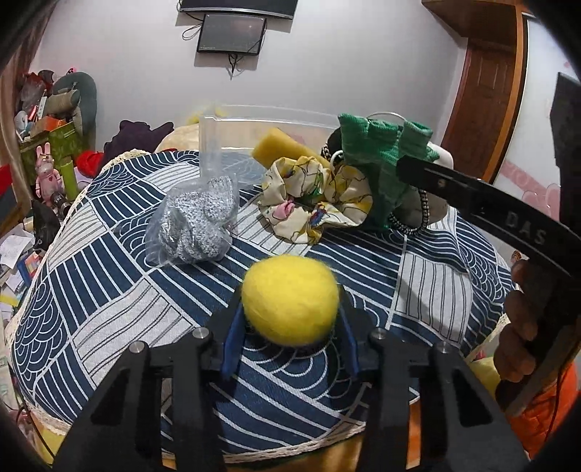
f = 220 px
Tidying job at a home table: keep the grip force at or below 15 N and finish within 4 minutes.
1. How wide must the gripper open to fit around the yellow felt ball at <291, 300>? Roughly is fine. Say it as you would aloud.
four centimetres
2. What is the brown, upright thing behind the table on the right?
It is a wooden door.
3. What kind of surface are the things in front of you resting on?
A table with a patterned cloth
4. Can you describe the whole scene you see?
You are looking across a cloth-covered table in a cluttered room, with a rounded yellow item at your gripper's jaws. Further back are a crumpled grey item, a patterned yellowish cloth, something green and a clear container. A person's hand is at the right edge, and there is a wooden door behind the table.
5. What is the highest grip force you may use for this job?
The highest grip force allowed is 15 N.
